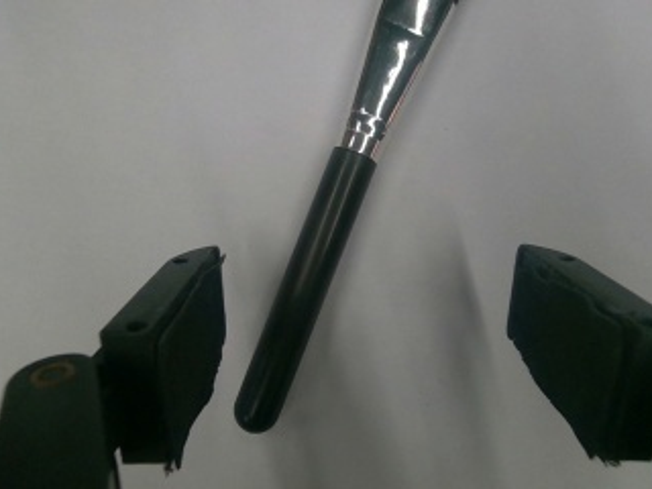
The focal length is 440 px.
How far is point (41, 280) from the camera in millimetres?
122

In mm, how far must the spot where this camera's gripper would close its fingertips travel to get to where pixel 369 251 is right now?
9

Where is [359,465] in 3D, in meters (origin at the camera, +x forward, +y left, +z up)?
(0.121, -0.009, -0.060)

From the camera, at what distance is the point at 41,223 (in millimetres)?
122

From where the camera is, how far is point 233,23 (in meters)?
0.119

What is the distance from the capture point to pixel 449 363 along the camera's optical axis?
119mm

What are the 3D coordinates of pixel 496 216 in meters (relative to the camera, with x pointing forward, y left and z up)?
(0.118, -0.046, 0.007)

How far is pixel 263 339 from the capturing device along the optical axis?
0.113 metres

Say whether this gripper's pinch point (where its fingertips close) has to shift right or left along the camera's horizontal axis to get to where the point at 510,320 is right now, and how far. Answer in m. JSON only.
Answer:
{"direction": "right", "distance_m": 0.030}

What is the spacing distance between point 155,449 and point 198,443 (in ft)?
0.197

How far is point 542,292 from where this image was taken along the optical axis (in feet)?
0.269

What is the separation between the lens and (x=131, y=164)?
121 mm

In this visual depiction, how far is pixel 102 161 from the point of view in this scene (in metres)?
0.121

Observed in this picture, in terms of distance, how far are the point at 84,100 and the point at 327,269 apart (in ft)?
0.267

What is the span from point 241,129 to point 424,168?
50 millimetres

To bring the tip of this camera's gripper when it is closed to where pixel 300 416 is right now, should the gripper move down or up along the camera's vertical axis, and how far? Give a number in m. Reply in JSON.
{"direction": "down", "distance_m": 0.041}

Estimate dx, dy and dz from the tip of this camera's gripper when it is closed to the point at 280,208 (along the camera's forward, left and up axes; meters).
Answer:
(0.008, 0.022, 0.016)

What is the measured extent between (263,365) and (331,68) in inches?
3.15

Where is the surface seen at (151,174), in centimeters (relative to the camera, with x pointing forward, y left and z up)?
(12.1, 4.8, 1.9)

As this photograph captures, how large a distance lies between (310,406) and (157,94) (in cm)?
9.5

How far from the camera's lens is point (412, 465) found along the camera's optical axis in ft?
0.394

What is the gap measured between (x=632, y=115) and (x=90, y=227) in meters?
0.149
